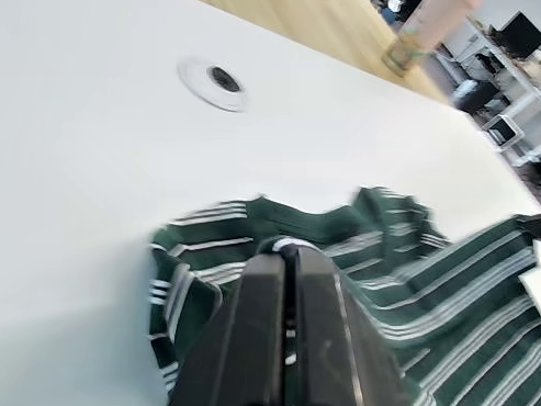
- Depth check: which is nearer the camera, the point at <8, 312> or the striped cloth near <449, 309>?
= point at <8, 312>
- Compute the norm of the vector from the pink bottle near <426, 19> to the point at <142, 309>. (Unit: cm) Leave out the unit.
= 66.7
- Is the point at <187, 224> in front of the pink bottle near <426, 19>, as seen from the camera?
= Yes
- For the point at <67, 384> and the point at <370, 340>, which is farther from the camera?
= point at <67, 384>
